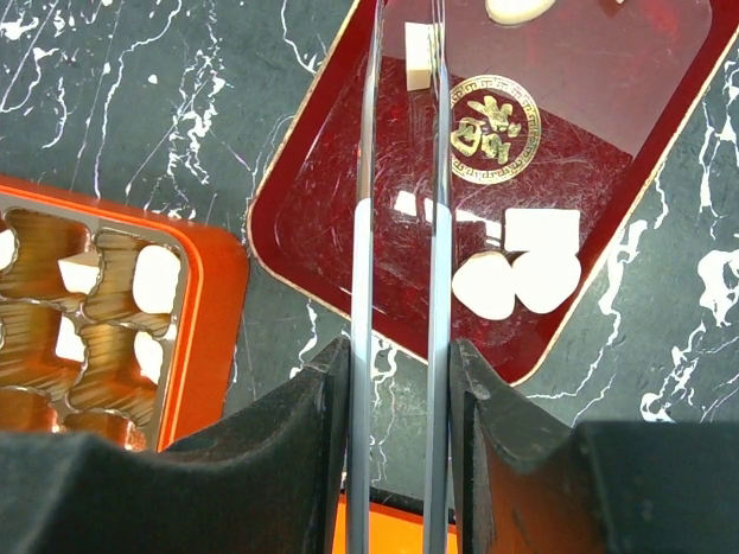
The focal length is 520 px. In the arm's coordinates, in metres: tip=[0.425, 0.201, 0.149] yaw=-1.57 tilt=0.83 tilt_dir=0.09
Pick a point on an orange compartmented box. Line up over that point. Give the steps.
Orange compartmented box: at (84, 290)
Spot straight below the gripper: (432, 310)
Offset right in the picture ≈ -0.169 m
Offset up in the picture ≈ 0.013 m
Picture right, in the arm's axes = (cos(yaw), sin(yaw)) = (cos(-1.57), sin(-1.57)) = (0.001, -1.000)
Picture up, in the arm's axes = (-sin(yaw), cos(yaw)) = (1.000, 0.001)
Move = offset right × picture right + offset up × picture up = -0.169 × (0.001, -1.000) + 0.013 × (1.000, 0.001) = (0.013, 0.169) m
New position = tip + move = (0.425, 0.201) + (0.013, 0.169) = (0.438, 0.370) m
Distance to move = √(0.013² + 0.169²) = 0.169 m
Lined up before the move (within 0.02 m)? 0.169 ≥ 0.02, so no
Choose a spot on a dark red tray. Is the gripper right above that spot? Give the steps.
Dark red tray: at (612, 64)
Spot straight below the gripper: (432, 310)
Offset right in the picture ≈ 0.092 m
Offset up in the picture ≈ 0.126 m
Picture right, in the arm's axes = (cos(yaw), sin(yaw)) = (cos(-1.57), sin(-1.57)) = (0.001, -1.000)
Picture up, in the arm's axes = (-sin(yaw), cos(yaw)) = (1.000, 0.001)
Move = offset right × picture right + offset up × picture up = 0.092 × (0.001, -1.000) + 0.126 × (1.000, 0.001) = (0.126, -0.092) m
New position = tip + move = (0.425, 0.201) + (0.126, -0.092) = (0.551, 0.109) m
Distance to move = √(0.126² + (-0.092)²) = 0.156 m
Lined up (within 0.02 m)? 0.156 ≥ 0.02, so no
